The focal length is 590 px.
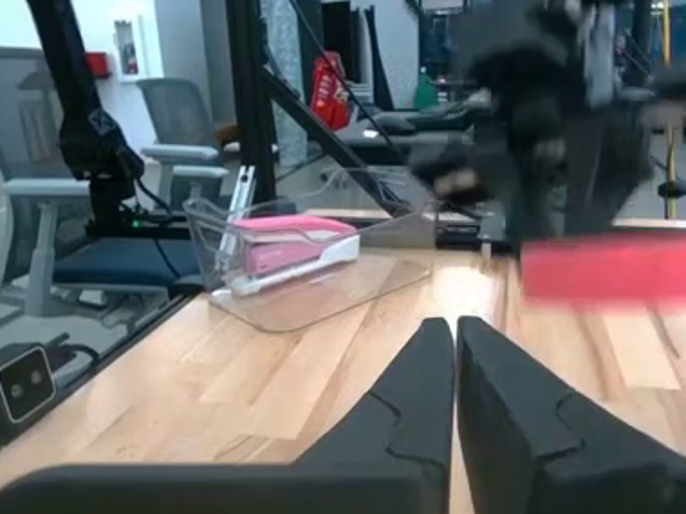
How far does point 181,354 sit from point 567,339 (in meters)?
0.345

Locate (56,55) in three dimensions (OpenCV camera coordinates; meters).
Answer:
(-0.357, -0.255, 0.764)

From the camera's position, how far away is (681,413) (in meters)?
0.399

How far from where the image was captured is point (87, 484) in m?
0.036

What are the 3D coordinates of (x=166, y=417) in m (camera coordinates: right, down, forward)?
(-0.126, 0.116, 0.441)

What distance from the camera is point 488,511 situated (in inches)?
3.10

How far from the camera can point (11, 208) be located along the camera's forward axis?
157.5 centimetres

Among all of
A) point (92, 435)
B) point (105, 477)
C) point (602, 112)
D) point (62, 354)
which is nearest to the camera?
point (105, 477)

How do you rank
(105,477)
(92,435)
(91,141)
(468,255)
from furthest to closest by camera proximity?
(91,141), (468,255), (92,435), (105,477)

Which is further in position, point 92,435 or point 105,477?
point 92,435

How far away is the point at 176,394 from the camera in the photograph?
18.60 inches

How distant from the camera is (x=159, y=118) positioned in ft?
7.745

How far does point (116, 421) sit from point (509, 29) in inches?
14.65

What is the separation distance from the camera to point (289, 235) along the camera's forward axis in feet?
2.162

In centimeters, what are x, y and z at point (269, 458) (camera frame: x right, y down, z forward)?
(-4.6, 13.1, 39.0)

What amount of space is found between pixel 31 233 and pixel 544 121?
1.594 metres

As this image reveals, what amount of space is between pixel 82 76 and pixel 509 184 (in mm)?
665

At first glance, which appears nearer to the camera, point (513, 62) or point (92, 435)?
point (513, 62)

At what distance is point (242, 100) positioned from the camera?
2.496ft

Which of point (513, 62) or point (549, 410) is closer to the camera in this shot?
point (549, 410)

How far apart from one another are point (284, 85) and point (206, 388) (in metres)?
0.422

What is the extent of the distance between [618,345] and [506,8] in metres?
0.338

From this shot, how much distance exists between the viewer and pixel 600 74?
0.969ft
